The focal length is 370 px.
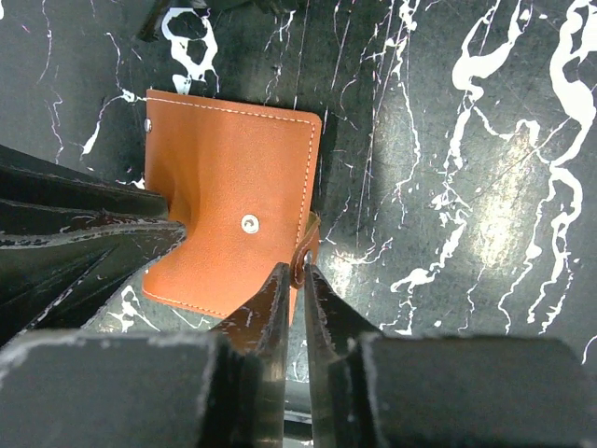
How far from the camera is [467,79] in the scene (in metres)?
0.159

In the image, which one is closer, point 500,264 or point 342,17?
point 342,17

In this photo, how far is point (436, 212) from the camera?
0.178 m

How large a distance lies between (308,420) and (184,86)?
0.209 meters

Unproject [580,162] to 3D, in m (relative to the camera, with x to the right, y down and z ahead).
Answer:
(0.127, -0.030, 0.165)

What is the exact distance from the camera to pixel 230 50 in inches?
6.45

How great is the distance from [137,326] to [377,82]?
7.38 inches

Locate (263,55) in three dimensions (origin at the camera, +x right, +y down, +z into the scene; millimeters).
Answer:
(-17, -77, 163)

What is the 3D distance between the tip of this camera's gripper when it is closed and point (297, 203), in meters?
0.032

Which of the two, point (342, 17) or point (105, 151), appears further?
point (105, 151)

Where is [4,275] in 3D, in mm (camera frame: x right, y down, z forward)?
(-92, 15, 111)

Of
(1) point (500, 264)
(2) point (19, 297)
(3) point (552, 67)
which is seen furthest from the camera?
(1) point (500, 264)

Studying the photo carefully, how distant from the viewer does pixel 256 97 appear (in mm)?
169

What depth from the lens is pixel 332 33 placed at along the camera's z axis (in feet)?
0.518

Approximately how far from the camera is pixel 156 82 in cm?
17.1

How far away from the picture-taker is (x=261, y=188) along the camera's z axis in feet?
0.532

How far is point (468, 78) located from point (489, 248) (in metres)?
0.082

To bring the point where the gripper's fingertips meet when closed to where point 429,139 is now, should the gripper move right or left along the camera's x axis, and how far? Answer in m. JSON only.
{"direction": "right", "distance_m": 0.060}

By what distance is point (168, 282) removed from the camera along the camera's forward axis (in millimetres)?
185

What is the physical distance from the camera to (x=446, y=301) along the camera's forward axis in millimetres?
192

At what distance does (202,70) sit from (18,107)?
0.098 m

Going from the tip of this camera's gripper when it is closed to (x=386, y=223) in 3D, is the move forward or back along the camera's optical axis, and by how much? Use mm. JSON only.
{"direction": "forward", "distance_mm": 33}

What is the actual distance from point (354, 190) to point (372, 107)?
39mm

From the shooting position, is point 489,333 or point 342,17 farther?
point 489,333

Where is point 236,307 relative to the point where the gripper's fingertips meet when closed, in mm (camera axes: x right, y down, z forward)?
(-31, 20, 33)

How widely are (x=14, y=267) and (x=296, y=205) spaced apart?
10.2 centimetres

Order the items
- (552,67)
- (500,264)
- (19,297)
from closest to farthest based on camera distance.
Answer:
1. (19,297)
2. (552,67)
3. (500,264)
